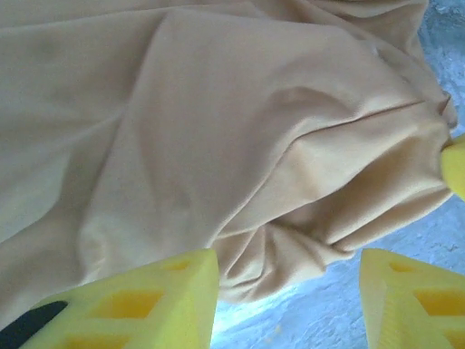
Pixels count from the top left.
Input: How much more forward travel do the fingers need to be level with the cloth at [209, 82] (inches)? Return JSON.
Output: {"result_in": 3.0}
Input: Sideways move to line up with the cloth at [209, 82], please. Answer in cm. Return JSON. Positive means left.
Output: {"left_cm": 3.3}
